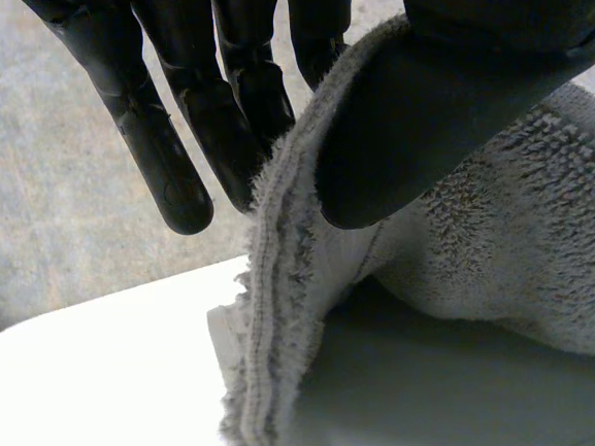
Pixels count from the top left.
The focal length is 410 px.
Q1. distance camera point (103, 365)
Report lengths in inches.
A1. Point (103, 365) sits 14.9 inches from the camera.

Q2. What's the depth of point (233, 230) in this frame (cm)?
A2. Along the camera's viewing axis, point (233, 230) is 67.4 centimetres out.

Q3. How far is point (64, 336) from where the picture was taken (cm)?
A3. The camera sees point (64, 336) at a depth of 49.0 centimetres.

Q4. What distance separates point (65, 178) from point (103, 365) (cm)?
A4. The estimated distance from point (103, 365) to point (65, 178) is 34.1 centimetres.

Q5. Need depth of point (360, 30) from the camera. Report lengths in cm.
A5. The distance between the lens and point (360, 30) is 68.1 centimetres.

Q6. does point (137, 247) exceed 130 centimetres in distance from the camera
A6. No

